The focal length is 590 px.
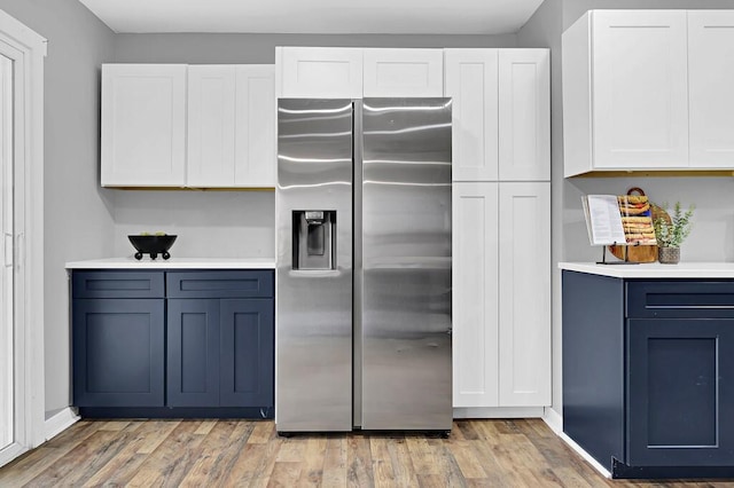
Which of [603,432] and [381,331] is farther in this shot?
[381,331]

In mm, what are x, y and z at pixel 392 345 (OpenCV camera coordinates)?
(139, 548, 3184)

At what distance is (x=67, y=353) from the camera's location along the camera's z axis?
3.41 meters

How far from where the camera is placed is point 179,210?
13.5 feet

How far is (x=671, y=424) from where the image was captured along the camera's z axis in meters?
2.54

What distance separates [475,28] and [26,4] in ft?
8.74

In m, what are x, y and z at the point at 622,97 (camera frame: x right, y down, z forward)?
(1.24, -0.71, 2.86)

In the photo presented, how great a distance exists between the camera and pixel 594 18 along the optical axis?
2.87 meters

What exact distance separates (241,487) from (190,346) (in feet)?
3.71

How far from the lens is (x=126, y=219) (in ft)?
13.5

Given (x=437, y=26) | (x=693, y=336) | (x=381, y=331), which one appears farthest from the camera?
(x=437, y=26)

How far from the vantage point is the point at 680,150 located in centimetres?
287

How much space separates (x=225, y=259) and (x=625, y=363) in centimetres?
256

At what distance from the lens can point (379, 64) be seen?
3.49 metres

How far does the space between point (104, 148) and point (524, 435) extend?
3069 millimetres

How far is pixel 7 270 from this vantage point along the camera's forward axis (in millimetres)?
2906

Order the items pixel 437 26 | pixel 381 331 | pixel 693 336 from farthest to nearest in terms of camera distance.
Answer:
pixel 437 26, pixel 381 331, pixel 693 336

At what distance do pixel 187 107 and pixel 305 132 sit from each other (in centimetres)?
105

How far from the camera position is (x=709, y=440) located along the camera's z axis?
2541 mm

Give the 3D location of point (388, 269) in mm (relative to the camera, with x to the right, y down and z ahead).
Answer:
(114, 139, 3180)

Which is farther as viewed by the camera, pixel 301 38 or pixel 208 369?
pixel 301 38

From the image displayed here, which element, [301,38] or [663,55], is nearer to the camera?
[663,55]

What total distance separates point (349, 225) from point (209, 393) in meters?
1.31
